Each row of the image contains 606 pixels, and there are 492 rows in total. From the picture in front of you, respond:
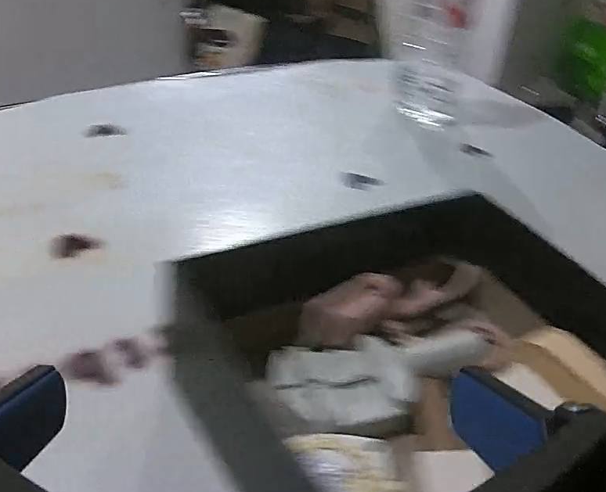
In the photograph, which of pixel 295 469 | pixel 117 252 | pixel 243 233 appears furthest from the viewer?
pixel 243 233

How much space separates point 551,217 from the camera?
18.47 inches

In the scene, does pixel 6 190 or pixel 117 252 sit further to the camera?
pixel 6 190

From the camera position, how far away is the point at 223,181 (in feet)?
1.437

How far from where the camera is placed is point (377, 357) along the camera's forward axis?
0.275 metres

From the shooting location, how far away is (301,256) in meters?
0.282

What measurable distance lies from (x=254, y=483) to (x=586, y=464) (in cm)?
14.9

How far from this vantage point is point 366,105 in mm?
613

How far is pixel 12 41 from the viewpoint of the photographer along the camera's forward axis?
957mm

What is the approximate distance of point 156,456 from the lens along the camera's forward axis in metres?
0.236

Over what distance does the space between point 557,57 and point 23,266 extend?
202.0 cm

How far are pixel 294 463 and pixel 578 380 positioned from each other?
16.0 cm

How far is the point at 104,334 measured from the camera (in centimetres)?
29.1

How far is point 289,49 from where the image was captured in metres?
1.214

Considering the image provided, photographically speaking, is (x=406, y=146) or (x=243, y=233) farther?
(x=406, y=146)

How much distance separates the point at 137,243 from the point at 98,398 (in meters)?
0.126

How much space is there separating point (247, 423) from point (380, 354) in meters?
0.098

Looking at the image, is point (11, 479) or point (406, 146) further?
point (406, 146)

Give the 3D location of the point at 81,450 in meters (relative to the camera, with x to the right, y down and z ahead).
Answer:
(-0.095, 0.089, 0.230)

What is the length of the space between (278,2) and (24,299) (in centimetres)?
101.8

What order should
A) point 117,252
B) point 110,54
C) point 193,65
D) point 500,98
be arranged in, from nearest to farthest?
point 117,252 < point 500,98 < point 110,54 < point 193,65

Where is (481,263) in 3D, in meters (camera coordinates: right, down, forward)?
(0.108, 0.011, 0.343)

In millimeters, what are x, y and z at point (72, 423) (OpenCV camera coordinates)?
(-102, 81, 240)
